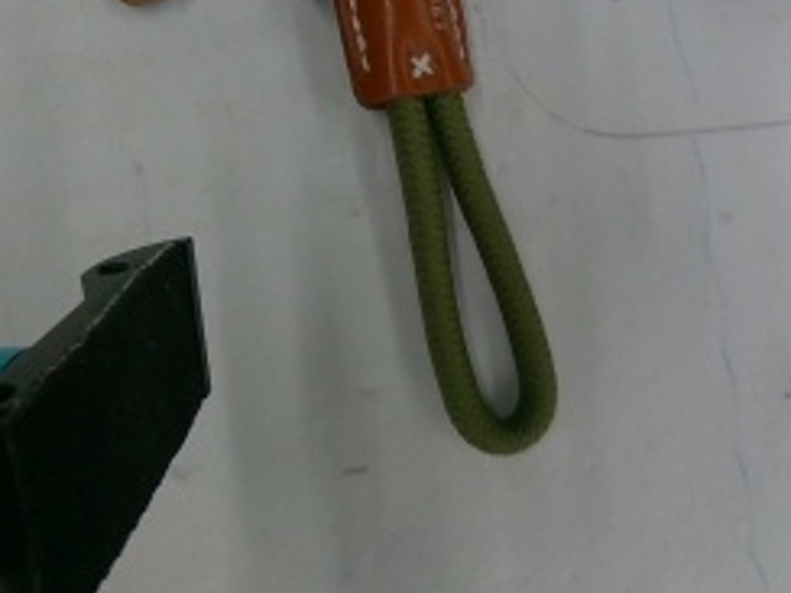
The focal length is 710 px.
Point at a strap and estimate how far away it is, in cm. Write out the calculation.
Location: (432, 134)
Endpoints: (420, 97), (517, 450)
Span in the image = √((517 − 420)² + (450 − 97)²) = 366 px
True span ≈ 6.8 cm
Depth = focal length × true span / span in the image = 710 × 6.8 / 366 = 13.2 cm
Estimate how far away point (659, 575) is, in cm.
13.7
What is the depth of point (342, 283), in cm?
13.4
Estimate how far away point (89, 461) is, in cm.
6.7
